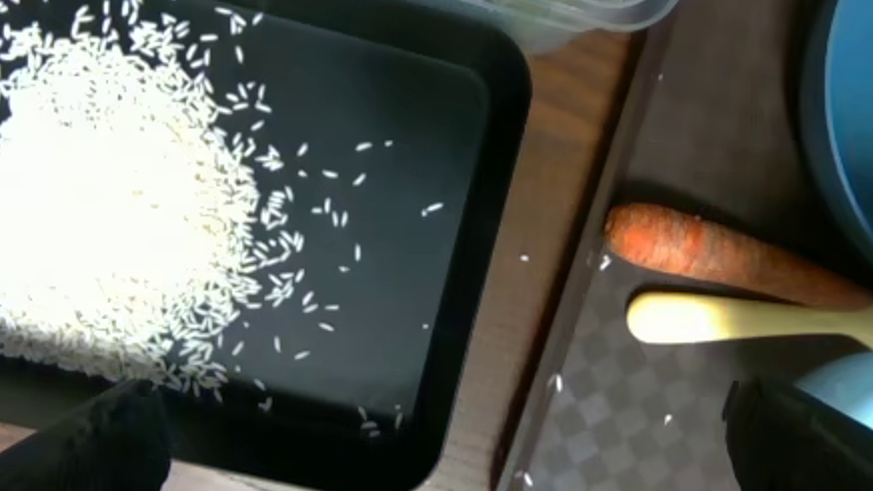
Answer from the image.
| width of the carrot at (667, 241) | 0.021 m |
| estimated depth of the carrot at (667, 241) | 0.269 m |
